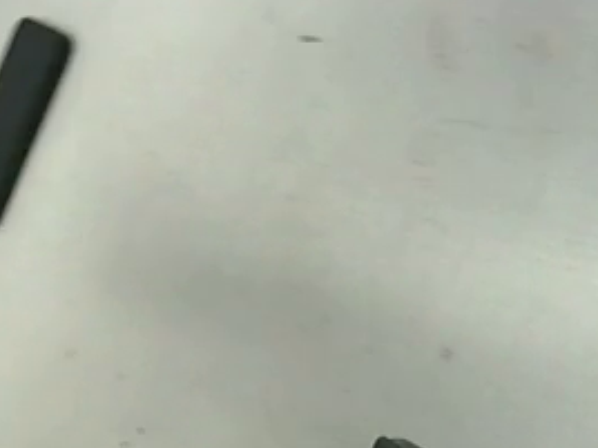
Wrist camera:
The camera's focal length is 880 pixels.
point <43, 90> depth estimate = 60.5cm
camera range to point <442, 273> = 37.7cm
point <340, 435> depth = 38.5cm
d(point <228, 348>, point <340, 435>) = 8.3cm
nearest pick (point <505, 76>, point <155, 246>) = point <505, 76>
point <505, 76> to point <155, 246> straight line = 21.1cm
